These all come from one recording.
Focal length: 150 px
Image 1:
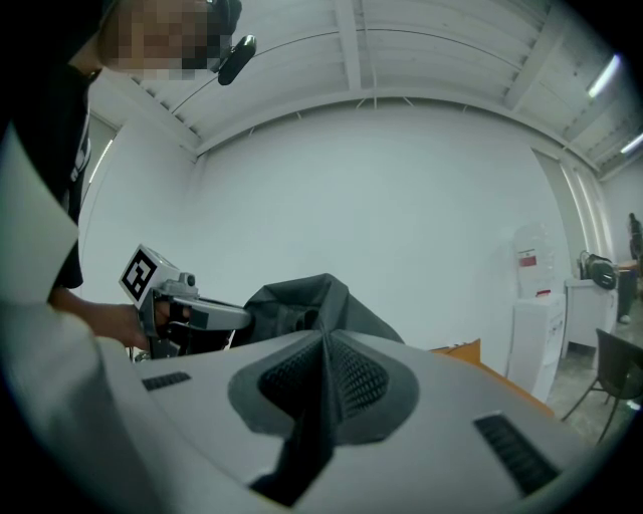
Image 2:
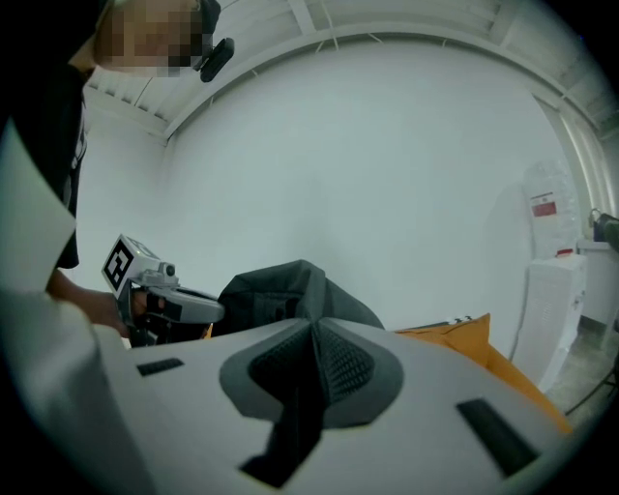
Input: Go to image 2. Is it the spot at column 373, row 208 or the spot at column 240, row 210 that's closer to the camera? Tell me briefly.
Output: Looks like the spot at column 373, row 208.
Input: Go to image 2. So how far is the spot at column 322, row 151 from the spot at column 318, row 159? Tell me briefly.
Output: Looks like 4.8 cm.
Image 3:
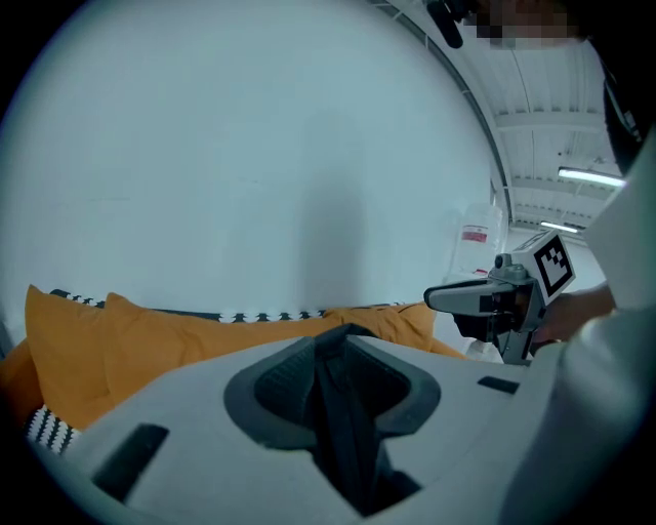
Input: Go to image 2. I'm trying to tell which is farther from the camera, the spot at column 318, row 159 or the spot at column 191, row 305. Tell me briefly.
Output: My answer is the spot at column 318, row 159.
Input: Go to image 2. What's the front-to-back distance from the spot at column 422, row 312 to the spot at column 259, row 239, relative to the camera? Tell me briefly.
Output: I'd say 23.4 cm.
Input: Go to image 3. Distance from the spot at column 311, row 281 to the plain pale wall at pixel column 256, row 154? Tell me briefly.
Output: Around 39.7 cm, point to point.
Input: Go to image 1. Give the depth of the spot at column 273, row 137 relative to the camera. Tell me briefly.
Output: Somewhere near 121.6 cm.
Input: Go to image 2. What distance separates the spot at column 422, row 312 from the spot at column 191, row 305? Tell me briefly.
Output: They're about 77.2 cm apart.
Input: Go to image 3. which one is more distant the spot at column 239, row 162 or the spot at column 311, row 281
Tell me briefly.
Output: The spot at column 311, row 281 is more distant.
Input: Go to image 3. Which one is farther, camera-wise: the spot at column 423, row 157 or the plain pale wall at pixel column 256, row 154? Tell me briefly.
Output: Looks like the spot at column 423, row 157.
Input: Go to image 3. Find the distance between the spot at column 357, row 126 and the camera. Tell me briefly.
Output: The spot at column 357, row 126 sits about 43.6 cm away.
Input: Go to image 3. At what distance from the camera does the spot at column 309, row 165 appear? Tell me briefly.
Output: Maybe 40.5 cm.
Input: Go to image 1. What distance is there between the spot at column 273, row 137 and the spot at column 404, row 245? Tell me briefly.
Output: That's roughly 151.8 cm.
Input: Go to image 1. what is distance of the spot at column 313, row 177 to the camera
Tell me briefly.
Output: Its depth is about 104.3 cm.
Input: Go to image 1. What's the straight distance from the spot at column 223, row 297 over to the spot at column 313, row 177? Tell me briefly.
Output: It comes to 116.0 cm.
